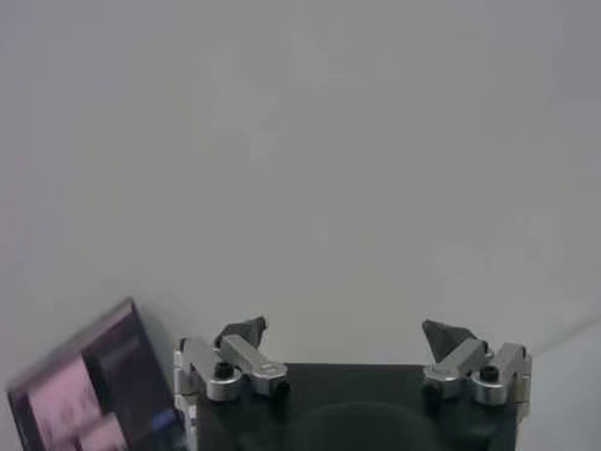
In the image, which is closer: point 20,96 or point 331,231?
point 331,231

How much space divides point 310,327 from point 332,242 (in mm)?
158

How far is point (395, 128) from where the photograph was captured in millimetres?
650

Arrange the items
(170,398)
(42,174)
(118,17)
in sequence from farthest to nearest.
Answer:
1. (42,174)
2. (118,17)
3. (170,398)

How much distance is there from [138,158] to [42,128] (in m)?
0.230

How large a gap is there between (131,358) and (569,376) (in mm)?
725

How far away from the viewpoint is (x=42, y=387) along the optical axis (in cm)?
84.6

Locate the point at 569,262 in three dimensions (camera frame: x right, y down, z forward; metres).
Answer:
(0.415, 0.057, 0.587)

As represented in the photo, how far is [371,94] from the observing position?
0.658 metres

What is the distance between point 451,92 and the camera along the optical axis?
0.622 meters

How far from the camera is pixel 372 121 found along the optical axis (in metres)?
0.660

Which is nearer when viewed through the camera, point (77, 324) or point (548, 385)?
point (548, 385)

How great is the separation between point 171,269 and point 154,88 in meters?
0.337

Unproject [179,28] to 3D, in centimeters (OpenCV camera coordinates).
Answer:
(-21.9, -35.7, 74.8)

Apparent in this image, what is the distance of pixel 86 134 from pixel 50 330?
41.1cm

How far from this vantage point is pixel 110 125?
79.8cm

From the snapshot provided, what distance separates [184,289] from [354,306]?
0.325 meters

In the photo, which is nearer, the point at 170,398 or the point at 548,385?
the point at 548,385

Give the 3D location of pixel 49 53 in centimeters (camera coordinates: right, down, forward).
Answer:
(-49.6, -34.1, 83.3)

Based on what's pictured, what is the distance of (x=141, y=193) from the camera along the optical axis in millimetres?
789

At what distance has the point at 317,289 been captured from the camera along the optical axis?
703 mm

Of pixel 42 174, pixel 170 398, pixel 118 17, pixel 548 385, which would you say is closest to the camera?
pixel 548 385

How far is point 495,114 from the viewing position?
1.987 ft
